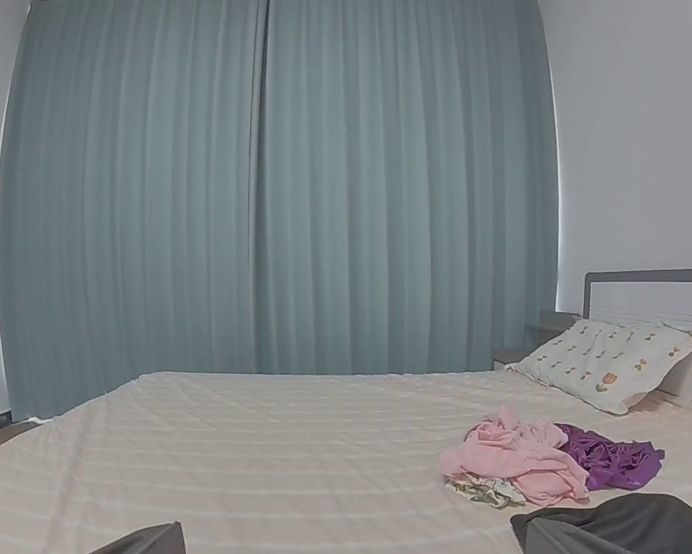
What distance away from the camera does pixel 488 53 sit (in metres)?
1.983

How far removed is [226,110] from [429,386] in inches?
67.19

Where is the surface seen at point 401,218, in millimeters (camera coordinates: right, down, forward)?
(280, -301, 1948)

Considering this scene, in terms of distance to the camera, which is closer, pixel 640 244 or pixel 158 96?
pixel 640 244

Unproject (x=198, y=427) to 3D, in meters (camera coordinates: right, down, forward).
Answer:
(-0.394, 0.389, 0.916)

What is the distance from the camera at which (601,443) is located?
2.112 ft

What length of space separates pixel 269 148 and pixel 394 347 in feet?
3.978

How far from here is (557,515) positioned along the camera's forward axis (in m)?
0.438

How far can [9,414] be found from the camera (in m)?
1.867

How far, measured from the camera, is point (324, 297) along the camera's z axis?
1.925 m

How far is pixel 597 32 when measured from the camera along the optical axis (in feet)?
4.835

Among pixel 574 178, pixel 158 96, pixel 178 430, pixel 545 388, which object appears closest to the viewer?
pixel 178 430

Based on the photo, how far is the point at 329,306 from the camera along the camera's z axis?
75.76 inches

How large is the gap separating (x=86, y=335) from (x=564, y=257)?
105.10 inches

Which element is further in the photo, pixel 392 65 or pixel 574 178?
pixel 392 65

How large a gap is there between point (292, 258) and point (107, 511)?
1.513 m

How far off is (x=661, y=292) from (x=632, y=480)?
0.893m

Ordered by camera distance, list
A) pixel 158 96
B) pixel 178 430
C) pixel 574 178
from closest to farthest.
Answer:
pixel 178 430 → pixel 574 178 → pixel 158 96

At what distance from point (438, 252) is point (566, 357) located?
2.768ft

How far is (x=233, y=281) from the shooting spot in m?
1.909

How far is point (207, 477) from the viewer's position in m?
0.647

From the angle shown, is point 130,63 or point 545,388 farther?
point 130,63

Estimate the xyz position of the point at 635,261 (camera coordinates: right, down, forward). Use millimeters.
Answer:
(1153, -103, 1312)
